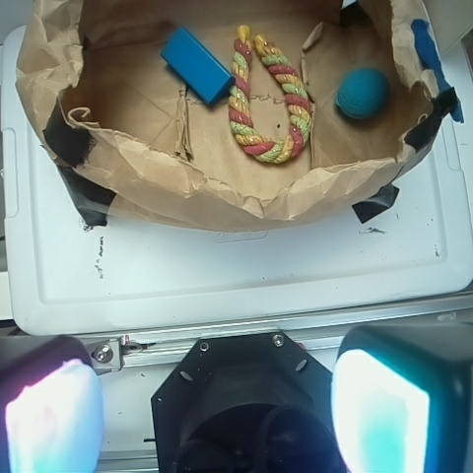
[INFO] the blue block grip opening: 1.2 inches
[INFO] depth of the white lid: 10.7 inches
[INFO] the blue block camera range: 10.2 inches
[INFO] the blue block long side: 2.6 inches
